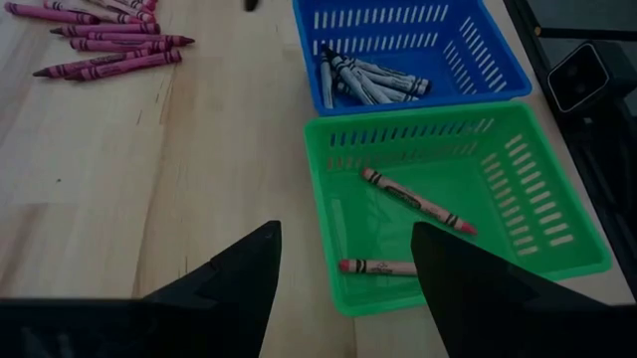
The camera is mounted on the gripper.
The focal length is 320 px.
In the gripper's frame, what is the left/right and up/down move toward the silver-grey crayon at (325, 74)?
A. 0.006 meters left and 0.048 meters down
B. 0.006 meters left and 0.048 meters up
B.
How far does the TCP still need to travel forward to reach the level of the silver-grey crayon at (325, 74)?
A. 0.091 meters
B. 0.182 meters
B.
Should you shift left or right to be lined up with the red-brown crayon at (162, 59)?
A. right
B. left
B.
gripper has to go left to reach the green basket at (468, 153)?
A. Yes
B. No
B.
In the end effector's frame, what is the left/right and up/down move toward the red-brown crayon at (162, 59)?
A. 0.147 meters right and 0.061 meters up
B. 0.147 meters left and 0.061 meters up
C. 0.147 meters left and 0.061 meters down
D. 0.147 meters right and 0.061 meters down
B.
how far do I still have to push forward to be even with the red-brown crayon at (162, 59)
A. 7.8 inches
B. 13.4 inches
A.
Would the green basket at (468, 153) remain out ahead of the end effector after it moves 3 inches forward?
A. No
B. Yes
B.
